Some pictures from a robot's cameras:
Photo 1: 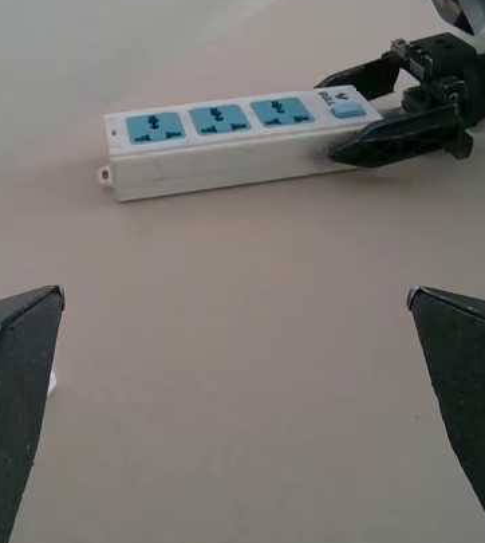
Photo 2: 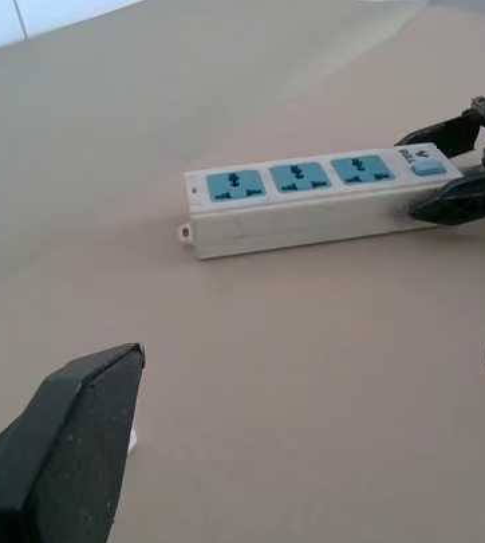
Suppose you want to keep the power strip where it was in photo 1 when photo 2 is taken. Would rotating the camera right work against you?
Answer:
no
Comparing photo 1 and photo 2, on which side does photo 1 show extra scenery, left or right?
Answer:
right
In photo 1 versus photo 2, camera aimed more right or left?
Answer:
right
